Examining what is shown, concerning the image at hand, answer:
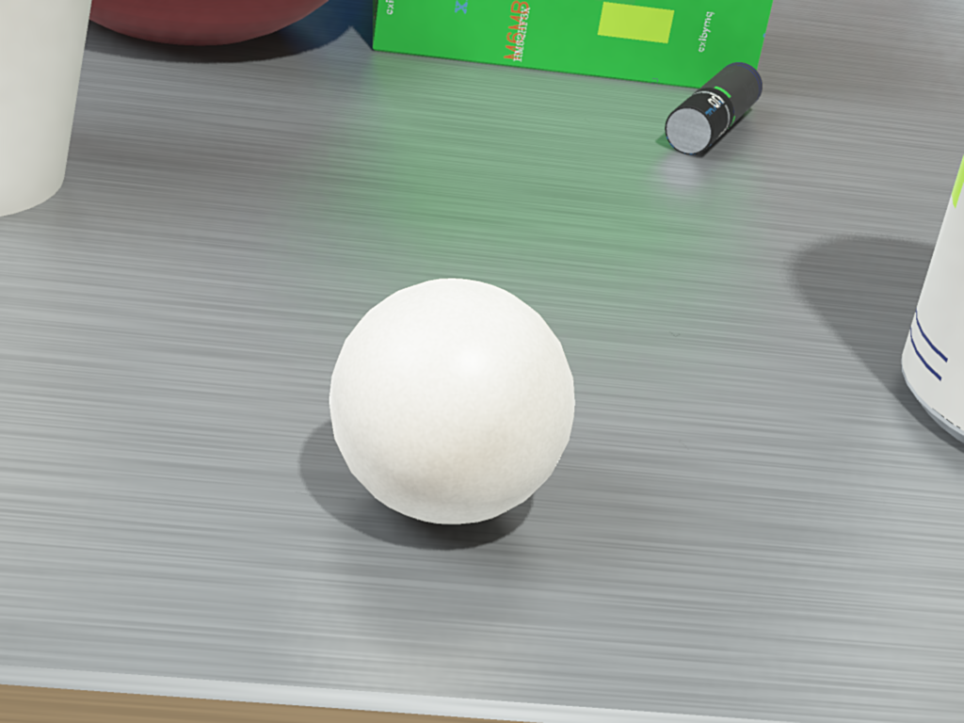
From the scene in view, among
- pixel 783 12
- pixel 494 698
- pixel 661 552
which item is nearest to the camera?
pixel 494 698

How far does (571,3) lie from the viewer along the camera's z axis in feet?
1.651

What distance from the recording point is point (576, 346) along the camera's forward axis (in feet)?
1.186

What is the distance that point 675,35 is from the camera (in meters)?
0.510

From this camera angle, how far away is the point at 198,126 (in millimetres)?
437

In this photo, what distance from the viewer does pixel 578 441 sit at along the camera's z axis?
328mm

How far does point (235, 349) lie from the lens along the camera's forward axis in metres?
0.339

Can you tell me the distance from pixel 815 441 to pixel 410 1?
22.1 cm

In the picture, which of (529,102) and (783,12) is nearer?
(529,102)

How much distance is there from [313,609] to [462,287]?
0.060 m

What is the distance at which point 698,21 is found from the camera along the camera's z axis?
0.508m

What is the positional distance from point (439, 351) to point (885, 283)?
0.583 ft

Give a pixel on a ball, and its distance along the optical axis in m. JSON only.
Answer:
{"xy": [452, 401], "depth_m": 0.271}

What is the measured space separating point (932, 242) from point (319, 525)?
0.717 feet

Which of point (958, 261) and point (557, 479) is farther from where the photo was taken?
point (958, 261)

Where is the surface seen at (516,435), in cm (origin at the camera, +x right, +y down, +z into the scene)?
(0.6, 1.2, 27.4)

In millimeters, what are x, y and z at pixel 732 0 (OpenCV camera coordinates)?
(76, -110, 506)

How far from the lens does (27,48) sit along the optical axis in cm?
35.6
